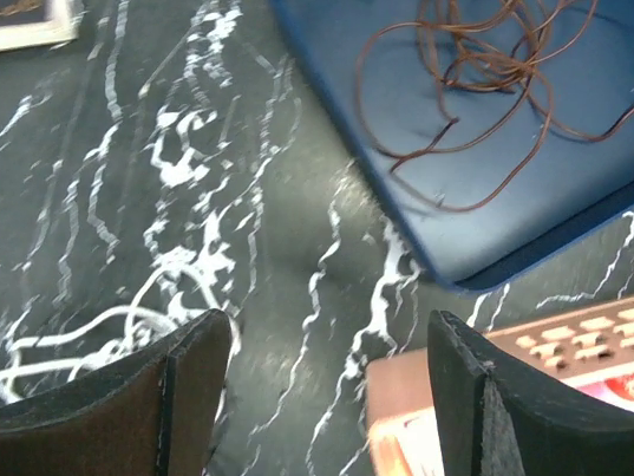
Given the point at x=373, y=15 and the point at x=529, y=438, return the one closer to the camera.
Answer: point at x=529, y=438
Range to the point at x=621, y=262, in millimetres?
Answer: 272
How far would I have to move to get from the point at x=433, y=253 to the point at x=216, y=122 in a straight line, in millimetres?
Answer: 138
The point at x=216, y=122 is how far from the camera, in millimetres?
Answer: 286
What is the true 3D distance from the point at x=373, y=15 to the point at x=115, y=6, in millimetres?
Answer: 140
